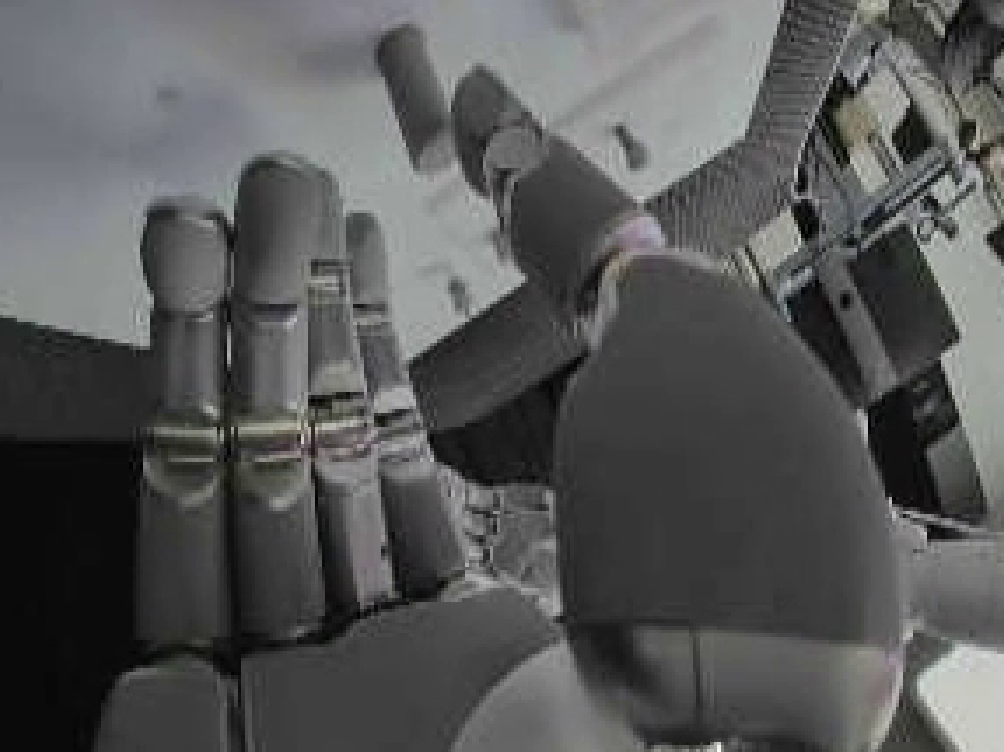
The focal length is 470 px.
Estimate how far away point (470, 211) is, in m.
0.26
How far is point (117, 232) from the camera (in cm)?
14.4
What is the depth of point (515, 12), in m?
0.16
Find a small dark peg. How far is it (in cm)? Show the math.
Location: (411, 89)
Edge pixels: (392, 29), (444, 174)
Size in pixels = √((444 − 392)² + (174 − 29)²) = 154 px
Real size ≈ 4.2 cm
Depth = focal length × real size ÷ size in pixels = 470 × 4.2 ÷ 154 = 12.8 cm
